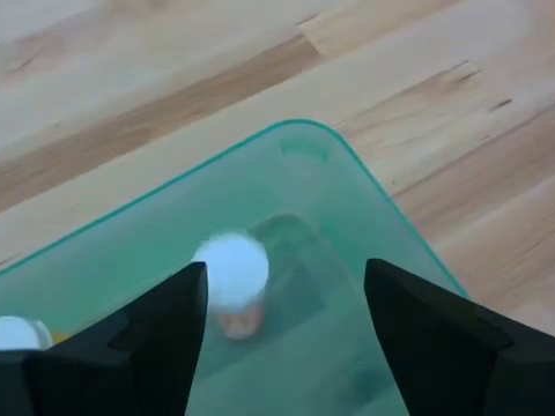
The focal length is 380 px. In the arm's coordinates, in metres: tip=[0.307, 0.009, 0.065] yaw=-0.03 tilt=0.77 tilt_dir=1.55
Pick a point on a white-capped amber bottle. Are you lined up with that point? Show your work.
White-capped amber bottle: at (236, 277)
Going straight down, the gripper lands at: (271, 318)
Offset right in the picture ≈ -0.014 m
Offset up in the picture ≈ 0.005 m
Picture right, in the arm's axes = (cos(yaw), sin(yaw)) = (cos(-0.03), sin(-0.03)) = (1.000, -0.030)
Picture up, in the arm's axes = (-sin(yaw), cos(yaw)) = (0.030, 1.000)
Move = offset right · picture right + offset up · picture up = -0.014 · (1.000, -0.030) + 0.005 · (0.030, 1.000) = (-0.014, 0.005) m
New position = tip + move = (0.307, 0.009) + (-0.014, 0.005) = (0.293, 0.014) m
Distance to move = √((-0.014)² + 0.005²) = 0.015 m
Lined up (within 0.02 m)? 0.015 < 0.02, so yes
